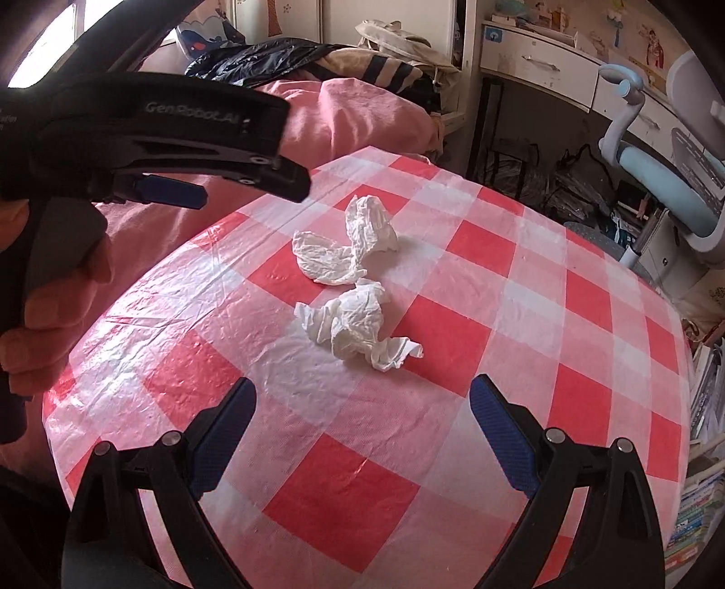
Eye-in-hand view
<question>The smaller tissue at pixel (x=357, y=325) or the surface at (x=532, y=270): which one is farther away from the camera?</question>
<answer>surface at (x=532, y=270)</answer>
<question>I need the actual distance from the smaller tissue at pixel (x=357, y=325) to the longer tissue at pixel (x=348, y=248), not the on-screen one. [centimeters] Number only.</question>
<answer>7.7</answer>
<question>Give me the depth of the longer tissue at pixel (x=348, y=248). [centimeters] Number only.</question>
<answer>20.2</answer>
